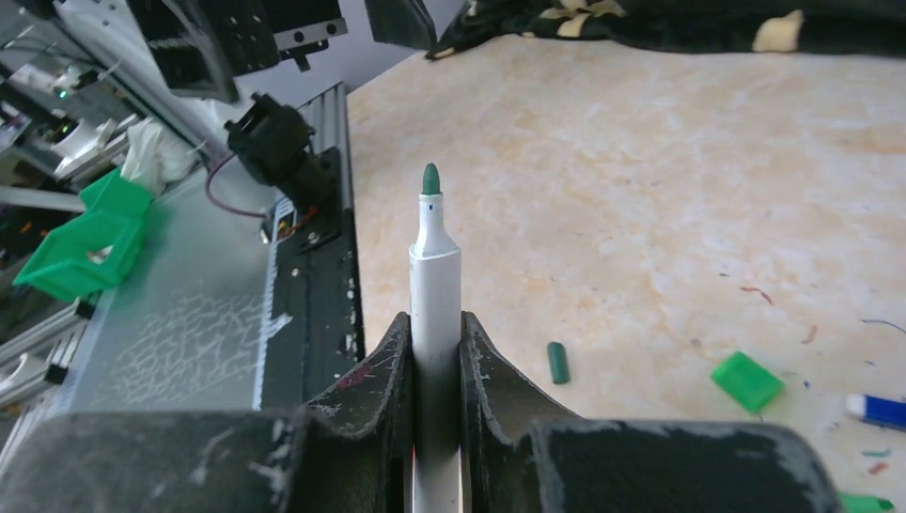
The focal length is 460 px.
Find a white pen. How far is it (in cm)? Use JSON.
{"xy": [435, 253], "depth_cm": 11.4}
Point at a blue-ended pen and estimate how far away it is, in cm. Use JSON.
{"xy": [876, 410], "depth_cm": 24.6}
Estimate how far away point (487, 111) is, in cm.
58.7
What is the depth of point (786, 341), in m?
0.294
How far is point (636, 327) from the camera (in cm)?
34.4
